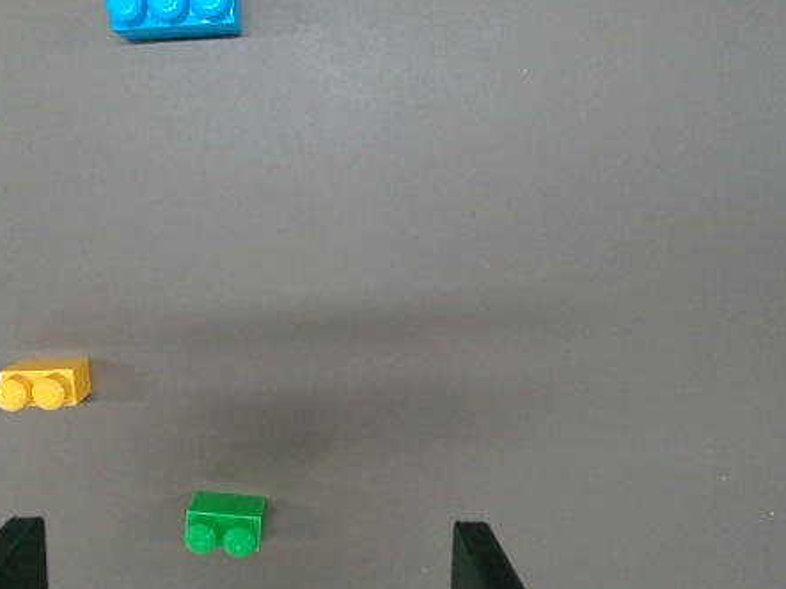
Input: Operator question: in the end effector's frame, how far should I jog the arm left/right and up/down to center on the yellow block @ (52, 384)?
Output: 185 mm left, then 58 mm down
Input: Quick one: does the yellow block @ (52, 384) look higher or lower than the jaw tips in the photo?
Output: higher
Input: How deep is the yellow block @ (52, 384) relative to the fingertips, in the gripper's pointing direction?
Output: 379 mm
